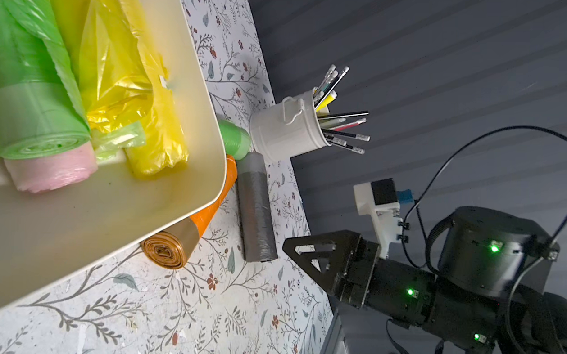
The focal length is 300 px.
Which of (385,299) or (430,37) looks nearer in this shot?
(385,299)

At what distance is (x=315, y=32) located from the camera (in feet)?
2.193

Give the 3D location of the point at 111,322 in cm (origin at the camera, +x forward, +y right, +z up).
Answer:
(21.2, -13.5, -10.8)

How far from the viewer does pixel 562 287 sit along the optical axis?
59.8cm

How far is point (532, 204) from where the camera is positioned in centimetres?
59.4

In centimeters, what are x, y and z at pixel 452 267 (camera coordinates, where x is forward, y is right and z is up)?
(29.6, 14.4, -7.7)

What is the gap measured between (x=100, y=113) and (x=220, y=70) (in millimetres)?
330

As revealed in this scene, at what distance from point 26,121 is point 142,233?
84 millimetres

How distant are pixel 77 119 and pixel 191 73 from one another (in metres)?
0.148

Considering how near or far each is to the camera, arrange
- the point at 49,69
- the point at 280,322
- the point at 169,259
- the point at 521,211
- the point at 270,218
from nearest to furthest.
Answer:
1. the point at 49,69
2. the point at 169,259
3. the point at 270,218
4. the point at 280,322
5. the point at 521,211

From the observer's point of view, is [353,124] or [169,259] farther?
[353,124]

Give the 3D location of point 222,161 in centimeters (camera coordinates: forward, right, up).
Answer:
(27.9, -5.8, 1.3)

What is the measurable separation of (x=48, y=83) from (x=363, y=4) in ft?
2.044

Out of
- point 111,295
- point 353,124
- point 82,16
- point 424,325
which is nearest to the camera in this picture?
point 82,16

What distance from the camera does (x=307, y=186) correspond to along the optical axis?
0.718 metres

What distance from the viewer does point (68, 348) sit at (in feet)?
0.586

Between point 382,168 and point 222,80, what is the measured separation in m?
0.367

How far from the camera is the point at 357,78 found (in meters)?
0.654

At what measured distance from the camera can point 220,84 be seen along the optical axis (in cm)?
46.7

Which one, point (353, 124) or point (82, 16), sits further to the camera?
point (353, 124)

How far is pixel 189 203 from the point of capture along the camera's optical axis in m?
0.238

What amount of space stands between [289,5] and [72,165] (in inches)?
24.49

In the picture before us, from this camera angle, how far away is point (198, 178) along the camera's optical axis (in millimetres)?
272
